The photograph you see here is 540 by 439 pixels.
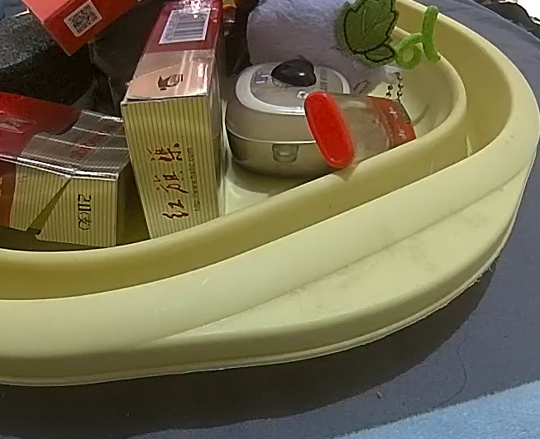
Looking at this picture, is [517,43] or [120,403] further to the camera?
[517,43]

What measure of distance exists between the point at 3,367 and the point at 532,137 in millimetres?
155

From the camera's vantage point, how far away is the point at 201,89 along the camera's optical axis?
5.09 inches

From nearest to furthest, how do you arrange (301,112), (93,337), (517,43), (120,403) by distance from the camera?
(93,337) → (120,403) → (301,112) → (517,43)

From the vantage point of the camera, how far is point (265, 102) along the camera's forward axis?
0.151 m

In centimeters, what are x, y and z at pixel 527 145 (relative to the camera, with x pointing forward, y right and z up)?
(13.6, 7.4, 2.5)

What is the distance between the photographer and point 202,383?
121mm

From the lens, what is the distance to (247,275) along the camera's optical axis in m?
0.104

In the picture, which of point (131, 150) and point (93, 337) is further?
point (131, 150)

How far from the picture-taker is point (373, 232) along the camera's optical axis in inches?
4.33

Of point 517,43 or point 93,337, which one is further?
point 517,43

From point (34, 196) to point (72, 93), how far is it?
0.269 feet

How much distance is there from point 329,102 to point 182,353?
0.074m

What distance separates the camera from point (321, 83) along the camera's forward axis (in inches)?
6.45

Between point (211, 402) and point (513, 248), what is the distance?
0.105 metres

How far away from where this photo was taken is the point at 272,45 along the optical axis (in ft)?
0.608

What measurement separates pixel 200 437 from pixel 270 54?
5.40 inches

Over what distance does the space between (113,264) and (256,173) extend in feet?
0.193

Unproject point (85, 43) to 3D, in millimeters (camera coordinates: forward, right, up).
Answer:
(194, -76, 77)

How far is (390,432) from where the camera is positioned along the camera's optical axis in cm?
10.3

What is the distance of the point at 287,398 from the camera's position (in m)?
0.116

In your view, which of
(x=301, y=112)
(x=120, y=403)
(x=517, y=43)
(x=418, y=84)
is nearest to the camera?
(x=120, y=403)

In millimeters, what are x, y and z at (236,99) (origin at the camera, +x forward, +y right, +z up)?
(155, -11, 37)
